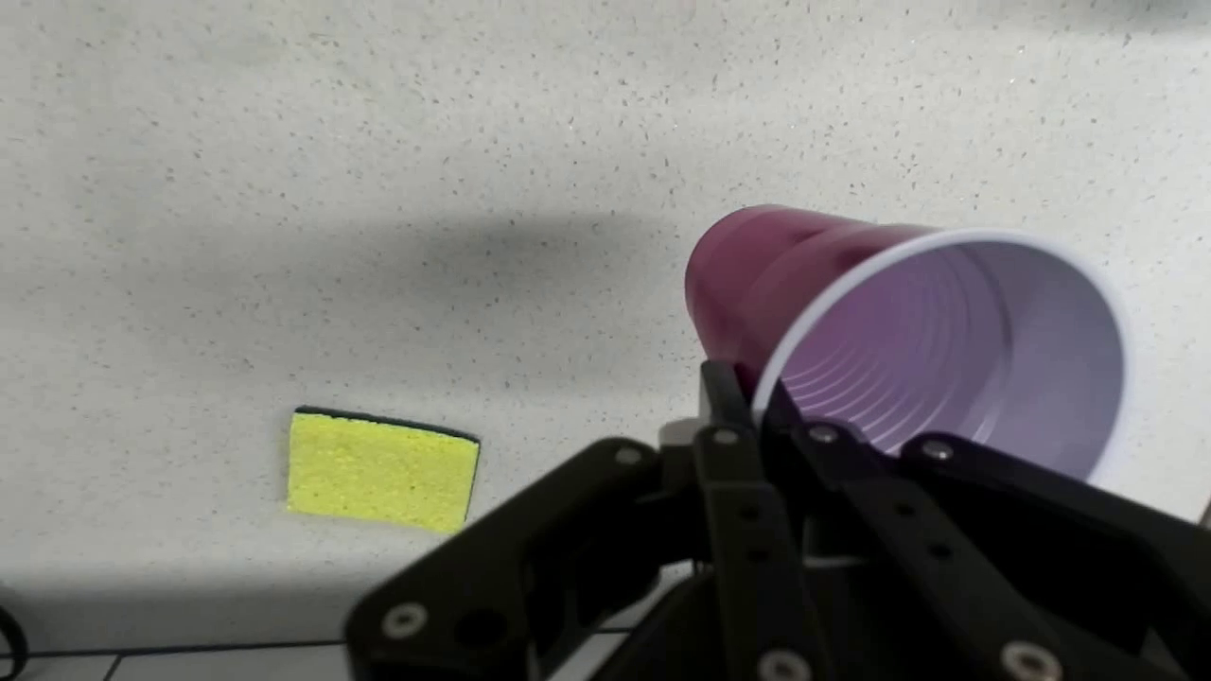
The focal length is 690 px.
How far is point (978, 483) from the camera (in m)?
0.111
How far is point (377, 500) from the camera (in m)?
0.432
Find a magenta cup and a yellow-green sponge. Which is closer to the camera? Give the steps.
Magenta cup: pixel (922, 329), depth ≈ 21.2 cm
Yellow-green sponge: pixel (380, 469), depth ≈ 42.1 cm
Comparison: 21.2 < 42.1
Answer: magenta cup
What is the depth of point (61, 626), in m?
0.490
